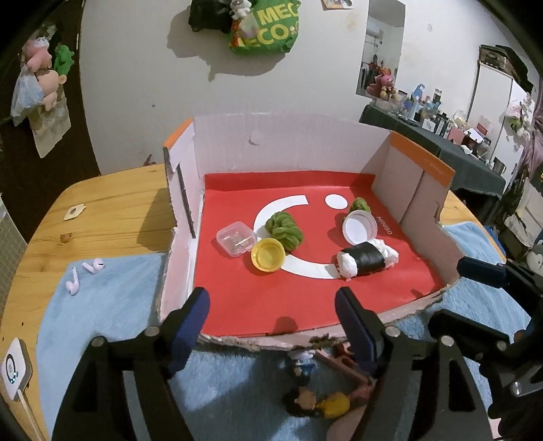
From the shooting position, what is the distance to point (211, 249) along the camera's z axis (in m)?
0.207

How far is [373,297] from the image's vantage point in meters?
0.171

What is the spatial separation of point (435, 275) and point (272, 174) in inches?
9.66

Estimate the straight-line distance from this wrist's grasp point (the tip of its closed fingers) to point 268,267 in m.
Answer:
0.057

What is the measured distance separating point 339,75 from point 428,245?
1.218 m

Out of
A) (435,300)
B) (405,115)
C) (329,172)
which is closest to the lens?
(435,300)

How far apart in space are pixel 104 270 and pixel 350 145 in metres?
0.348

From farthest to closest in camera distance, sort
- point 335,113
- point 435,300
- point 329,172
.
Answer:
point 335,113
point 329,172
point 435,300

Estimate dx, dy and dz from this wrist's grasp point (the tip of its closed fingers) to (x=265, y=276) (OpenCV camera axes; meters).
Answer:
(-0.006, 0.003, 0.056)

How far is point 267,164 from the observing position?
0.267m

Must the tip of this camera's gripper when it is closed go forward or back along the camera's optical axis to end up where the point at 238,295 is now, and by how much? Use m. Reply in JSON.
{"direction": "forward", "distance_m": 0.039}

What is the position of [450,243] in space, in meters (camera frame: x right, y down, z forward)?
(0.198, 0.010, 0.168)

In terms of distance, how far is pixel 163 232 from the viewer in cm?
23.0

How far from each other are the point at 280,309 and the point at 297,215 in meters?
0.127

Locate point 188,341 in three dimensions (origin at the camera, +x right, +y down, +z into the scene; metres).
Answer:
(-0.037, 0.047, 0.078)

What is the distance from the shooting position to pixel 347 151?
265mm

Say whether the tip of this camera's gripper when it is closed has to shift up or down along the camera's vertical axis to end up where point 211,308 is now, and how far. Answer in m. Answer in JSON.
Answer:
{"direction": "down", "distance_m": 0.026}

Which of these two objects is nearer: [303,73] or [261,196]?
[261,196]

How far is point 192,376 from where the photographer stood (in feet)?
0.399

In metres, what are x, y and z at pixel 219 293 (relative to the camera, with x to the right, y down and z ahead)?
(-0.045, 0.050, 0.171)

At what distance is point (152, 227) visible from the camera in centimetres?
23.5

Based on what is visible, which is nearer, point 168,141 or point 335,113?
point 168,141

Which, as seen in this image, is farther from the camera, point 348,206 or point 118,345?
point 348,206

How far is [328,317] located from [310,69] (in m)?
1.256

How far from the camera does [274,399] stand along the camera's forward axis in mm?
114

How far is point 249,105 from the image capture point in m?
1.026

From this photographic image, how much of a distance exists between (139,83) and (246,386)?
1.387 meters
